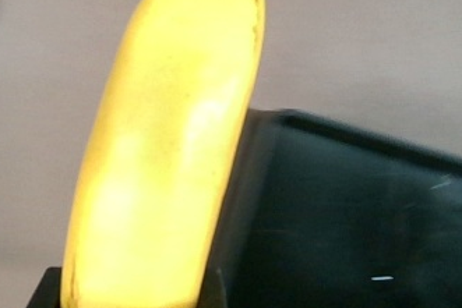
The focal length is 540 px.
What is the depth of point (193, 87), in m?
0.119
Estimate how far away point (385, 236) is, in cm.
45.3
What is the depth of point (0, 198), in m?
0.440
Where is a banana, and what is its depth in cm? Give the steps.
Position in the image: (161, 177)
Opposite edges: (80, 172), (222, 201)
Span in pixels = sqrt((222 - 80)**2 + (201 - 172)**2) = 145 px
Real span ~ 3.3 cm
Distance = focal length * real span / span in pixels = 540 * 3.3 / 145 = 12.3 cm
